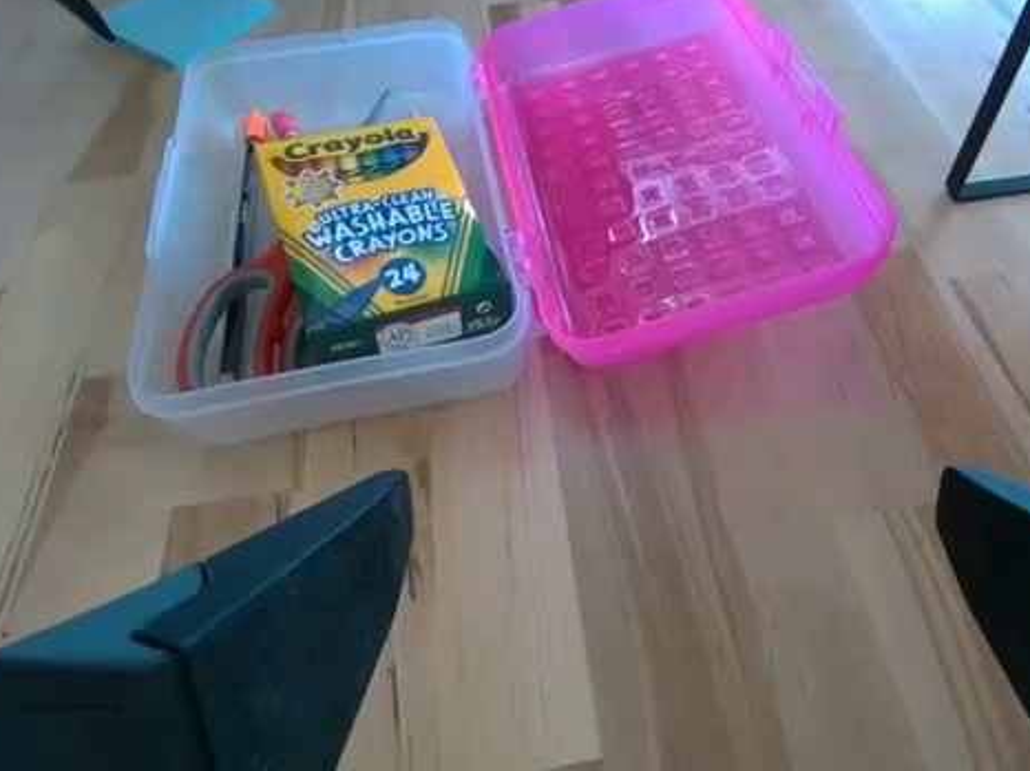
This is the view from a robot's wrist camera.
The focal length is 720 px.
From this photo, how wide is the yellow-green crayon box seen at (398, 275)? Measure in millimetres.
66 mm
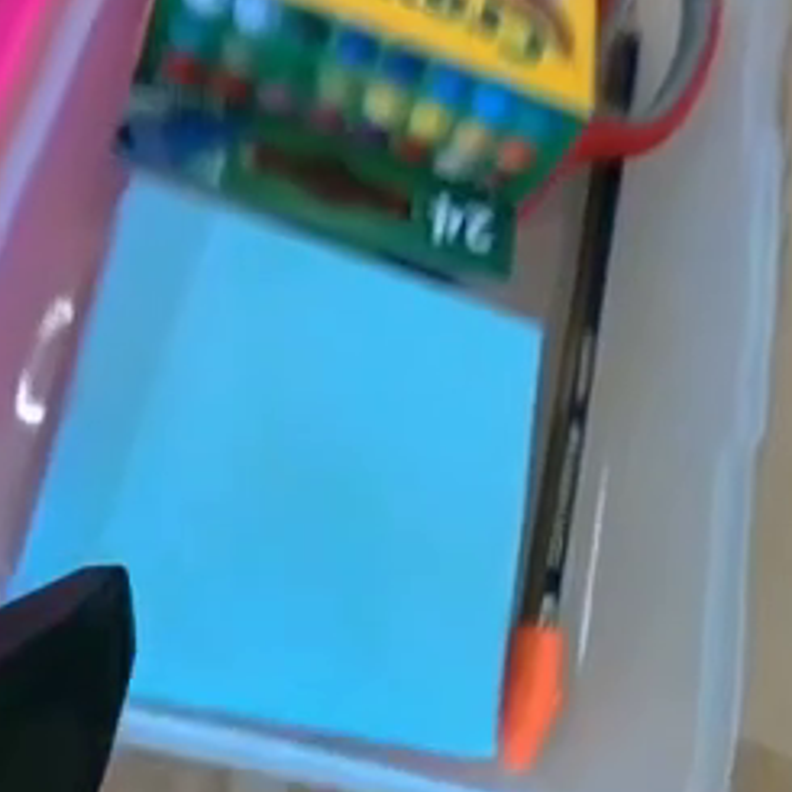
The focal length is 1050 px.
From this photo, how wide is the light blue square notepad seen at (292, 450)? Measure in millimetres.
76 mm
